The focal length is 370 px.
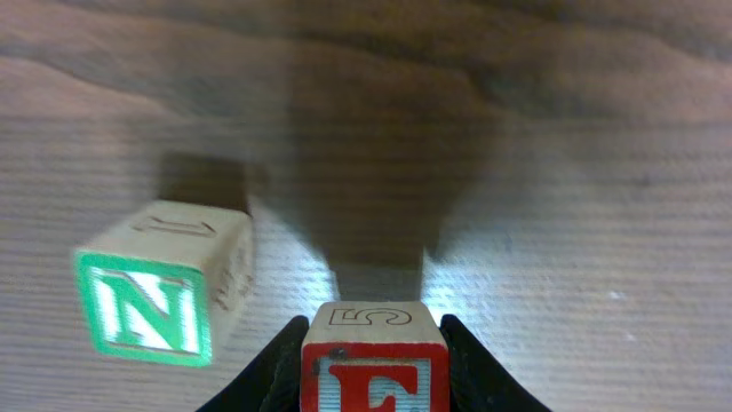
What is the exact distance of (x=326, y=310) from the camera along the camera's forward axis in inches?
3.44

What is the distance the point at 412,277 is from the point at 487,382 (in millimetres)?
52

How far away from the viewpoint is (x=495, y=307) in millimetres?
115

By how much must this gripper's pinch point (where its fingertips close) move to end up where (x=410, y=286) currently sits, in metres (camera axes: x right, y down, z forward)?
(0.014, -0.009, 0.019)

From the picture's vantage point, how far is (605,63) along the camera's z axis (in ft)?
0.287

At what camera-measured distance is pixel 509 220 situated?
104 millimetres

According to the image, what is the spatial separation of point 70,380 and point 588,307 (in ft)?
0.605

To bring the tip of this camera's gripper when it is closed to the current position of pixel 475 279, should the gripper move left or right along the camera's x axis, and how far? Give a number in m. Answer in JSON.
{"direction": "right", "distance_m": 0.033}

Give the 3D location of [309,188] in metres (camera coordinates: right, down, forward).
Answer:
(-0.017, -0.005, 0.104)

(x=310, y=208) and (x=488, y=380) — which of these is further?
(x=310, y=208)

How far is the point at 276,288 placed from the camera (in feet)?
0.384

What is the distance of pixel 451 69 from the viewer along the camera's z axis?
0.090 meters

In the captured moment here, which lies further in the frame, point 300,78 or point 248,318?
point 248,318

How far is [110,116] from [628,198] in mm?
141

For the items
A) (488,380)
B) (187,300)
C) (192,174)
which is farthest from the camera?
(192,174)

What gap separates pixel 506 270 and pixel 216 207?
0.086 meters

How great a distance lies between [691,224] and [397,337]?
0.090m

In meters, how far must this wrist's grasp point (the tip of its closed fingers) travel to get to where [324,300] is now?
0.026

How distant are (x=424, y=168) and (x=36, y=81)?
0.105 metres

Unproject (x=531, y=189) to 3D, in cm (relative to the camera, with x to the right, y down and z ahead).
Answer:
(4.4, -0.5, 10.0)

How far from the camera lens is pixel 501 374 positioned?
0.064 meters

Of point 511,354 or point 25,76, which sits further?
point 511,354

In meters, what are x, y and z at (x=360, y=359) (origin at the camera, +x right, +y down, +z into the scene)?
(-0.002, 0.029, 0.071)

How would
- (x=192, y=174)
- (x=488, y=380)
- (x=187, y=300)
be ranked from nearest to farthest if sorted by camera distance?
1. (x=488, y=380)
2. (x=187, y=300)
3. (x=192, y=174)

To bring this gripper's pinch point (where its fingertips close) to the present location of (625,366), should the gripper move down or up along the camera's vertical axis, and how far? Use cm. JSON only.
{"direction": "down", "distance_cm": 1.9}

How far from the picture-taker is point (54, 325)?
5.04 inches

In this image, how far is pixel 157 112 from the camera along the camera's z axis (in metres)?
0.098
